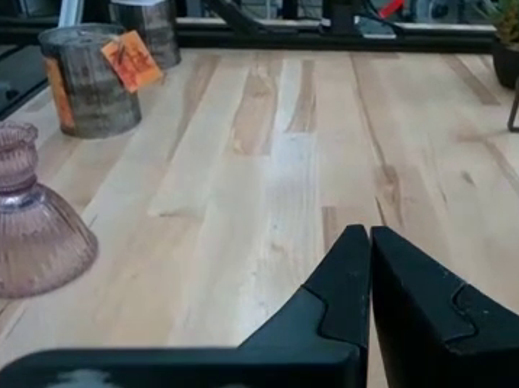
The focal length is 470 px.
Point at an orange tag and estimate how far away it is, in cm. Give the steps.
Position in the image: (126, 52)
Edge pixels: (118, 40), (146, 84)
Size in pixels = √((146 − 118)² + (84 − 40)²) = 52 px
Real size ≈ 4.6 cm
Depth = focal length × real size ÷ size in pixels = 470 × 4.6 ÷ 52 = 41.6 cm
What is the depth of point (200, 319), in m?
0.264
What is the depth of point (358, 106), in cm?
53.9
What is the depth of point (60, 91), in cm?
43.0
